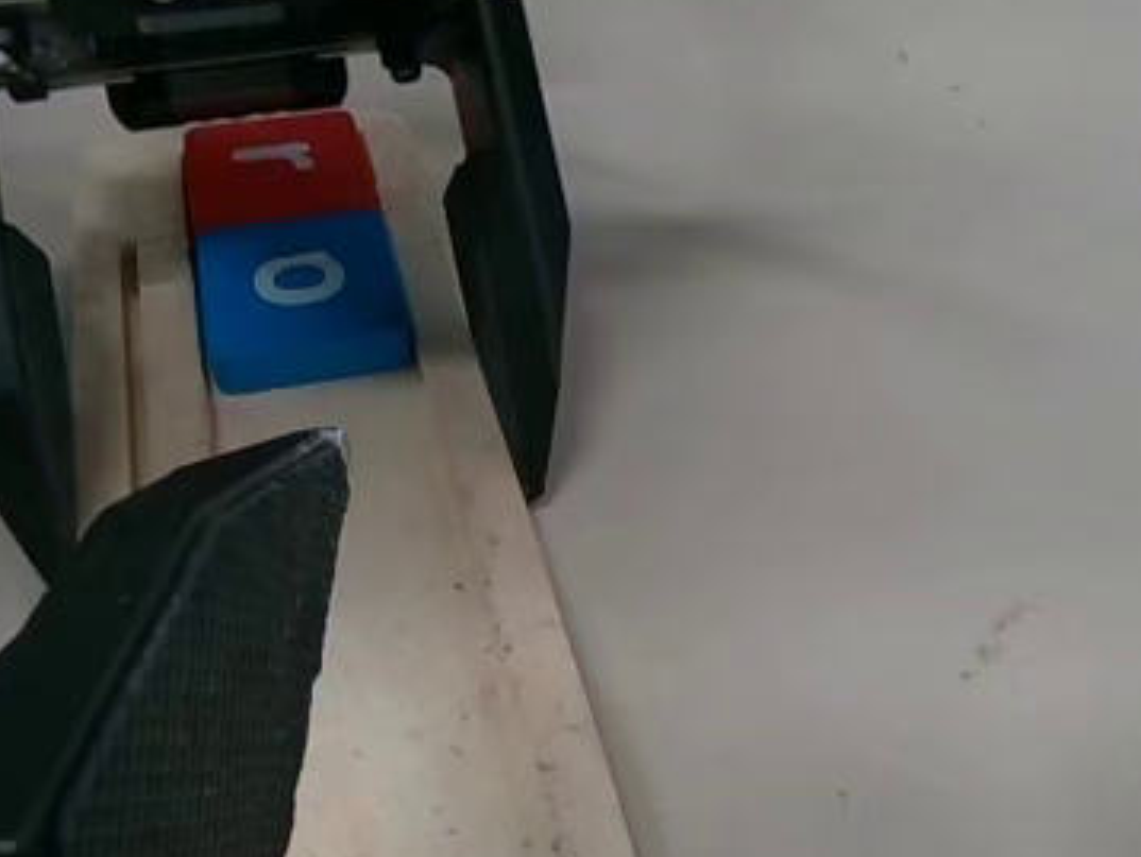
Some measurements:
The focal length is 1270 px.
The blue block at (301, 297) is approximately 31 millimeters in width.
